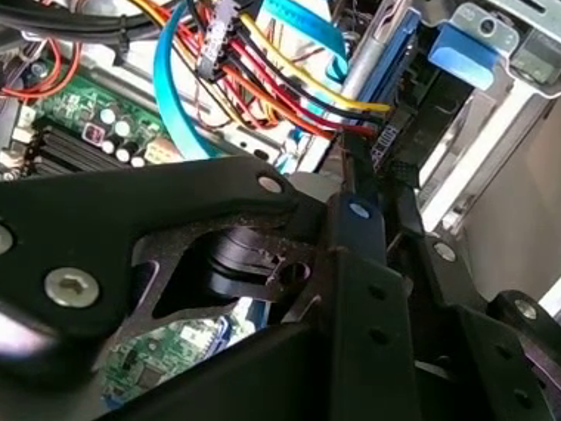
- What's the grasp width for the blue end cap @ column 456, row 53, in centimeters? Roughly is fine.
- It's about 1 centimeter across.
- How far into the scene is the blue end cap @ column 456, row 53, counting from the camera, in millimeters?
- I'd estimate 144 millimeters.
